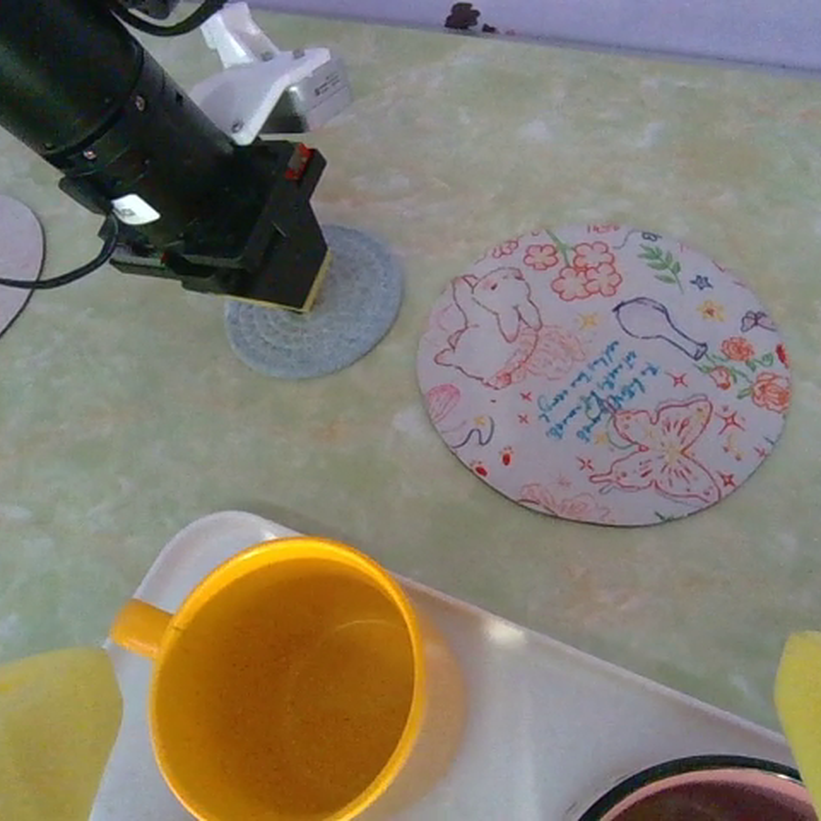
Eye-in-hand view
the on-screen vertical direction for getting the yellow cup to the blue-grey coaster at (283,342) is up
Comparing the cartoon-printed coaster at (602,372) and the white tray at (563,722), the object at the smaller distance from the gripper's fingertips is the white tray.
Direction to move the gripper sideways, away from the blue-grey coaster at (283,342): right.
Side of the yellow cup the gripper is on (as seen in the image): right
the blue-grey coaster at (283,342) is the destination; in depth from the camera, the white tray at (563,722) goes farther
